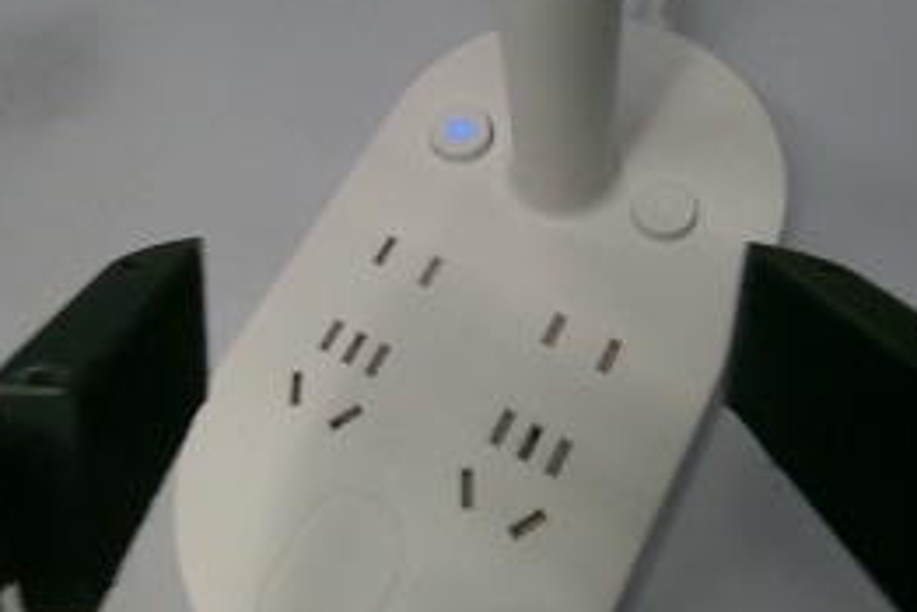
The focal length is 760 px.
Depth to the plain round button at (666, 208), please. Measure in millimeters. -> Estimated at 170 millimeters.
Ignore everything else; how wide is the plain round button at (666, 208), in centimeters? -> 1.4 centimeters
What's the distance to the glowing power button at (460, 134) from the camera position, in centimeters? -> About 19.1 centimeters from the camera.
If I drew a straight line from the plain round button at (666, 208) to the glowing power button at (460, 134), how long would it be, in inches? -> Somewhere around 2.1 inches.
